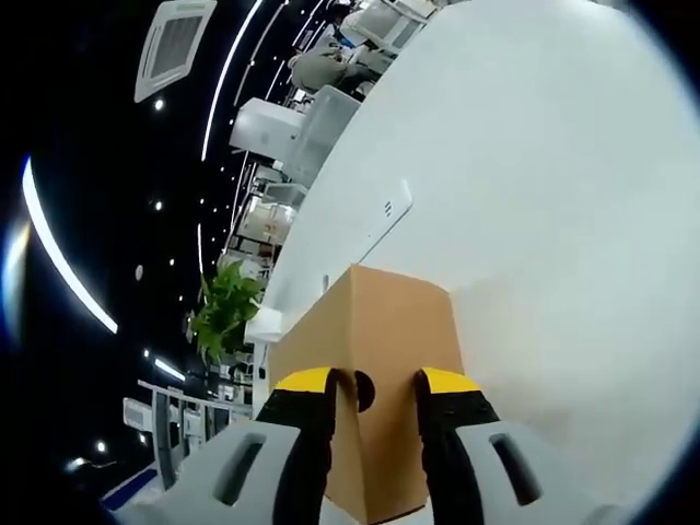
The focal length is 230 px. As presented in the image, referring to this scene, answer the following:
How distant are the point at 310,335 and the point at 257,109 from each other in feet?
16.271

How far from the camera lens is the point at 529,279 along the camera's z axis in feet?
0.410

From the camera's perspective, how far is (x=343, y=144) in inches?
25.50

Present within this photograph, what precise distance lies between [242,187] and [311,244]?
5508mm

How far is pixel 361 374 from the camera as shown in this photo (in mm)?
102

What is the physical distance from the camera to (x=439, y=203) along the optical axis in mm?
224

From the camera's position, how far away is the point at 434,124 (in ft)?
0.851

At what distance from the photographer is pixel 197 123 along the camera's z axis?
2867mm

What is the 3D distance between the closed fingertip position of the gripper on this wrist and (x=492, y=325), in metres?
0.082

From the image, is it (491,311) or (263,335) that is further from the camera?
(263,335)

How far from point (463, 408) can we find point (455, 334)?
0.098m

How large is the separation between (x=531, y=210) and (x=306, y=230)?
26.99 inches

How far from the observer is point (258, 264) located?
15.368 feet

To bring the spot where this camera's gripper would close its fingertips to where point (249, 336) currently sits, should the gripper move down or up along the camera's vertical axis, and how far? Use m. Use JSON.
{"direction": "down", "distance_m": 0.187}

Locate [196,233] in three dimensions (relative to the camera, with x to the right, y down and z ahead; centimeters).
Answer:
(-400.9, -77.9, 442.3)

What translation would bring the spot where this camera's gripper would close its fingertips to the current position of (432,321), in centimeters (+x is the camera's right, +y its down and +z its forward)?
(3.5, -1.8, 2.2)

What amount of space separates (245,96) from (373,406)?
5910mm

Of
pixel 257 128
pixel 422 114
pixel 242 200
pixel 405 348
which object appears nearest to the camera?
pixel 405 348

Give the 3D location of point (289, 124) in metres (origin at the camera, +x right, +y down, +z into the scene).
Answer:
(-1.440, -2.739, 3.678)

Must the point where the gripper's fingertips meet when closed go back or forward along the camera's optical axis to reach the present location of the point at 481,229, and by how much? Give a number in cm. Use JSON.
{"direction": "forward", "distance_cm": 4.3}

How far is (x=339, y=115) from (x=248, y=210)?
4.972 metres

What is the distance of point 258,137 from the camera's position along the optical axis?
3.793 metres

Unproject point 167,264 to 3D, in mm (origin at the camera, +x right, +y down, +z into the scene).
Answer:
(-4310, -42, 3714)

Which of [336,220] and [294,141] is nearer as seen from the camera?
[336,220]

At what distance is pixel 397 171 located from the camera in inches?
12.45

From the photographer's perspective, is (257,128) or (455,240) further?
(257,128)

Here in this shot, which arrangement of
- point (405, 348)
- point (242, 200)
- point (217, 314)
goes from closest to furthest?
point (405, 348) → point (217, 314) → point (242, 200)
